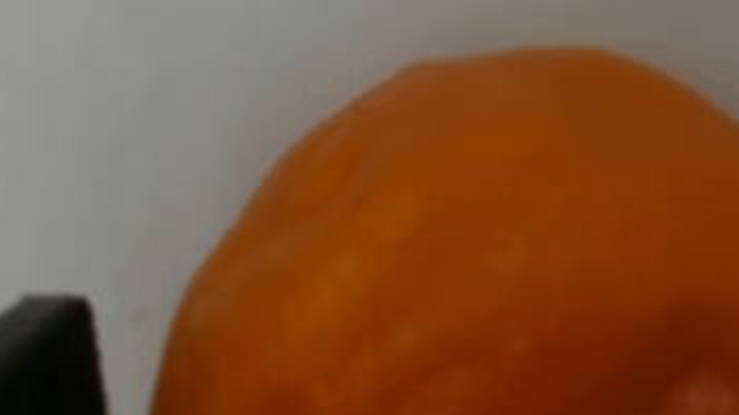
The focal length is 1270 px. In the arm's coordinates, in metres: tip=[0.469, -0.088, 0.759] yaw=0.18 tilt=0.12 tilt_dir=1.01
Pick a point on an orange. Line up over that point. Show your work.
Orange: at (553, 295)
Where the gripper would land: (578, 353)
Offset right in the picture ~ -0.005 m
Offset up in the picture ~ 0.018 m
Picture right, in the arm's axes = (cos(yaw), sin(yaw)) = (cos(0.18), sin(0.18)) = (0.984, 0.179)
Picture up, in the arm's axes = (-sin(yaw), cos(yaw)) = (-0.179, 0.984)
Move = offset right * picture right + offset up * picture up = -0.005 * (0.984, 0.179) + 0.018 * (-0.179, 0.984) = (-0.008, 0.017) m
New position = tip + move = (0.469, -0.088) + (-0.008, 0.017) = (0.461, -0.071) m
Distance to move = sqrt((-0.008)**2 + 0.017**2) = 0.019 m
Already lined up (within 0.02 m)? 0.019 < 0.02, so yes
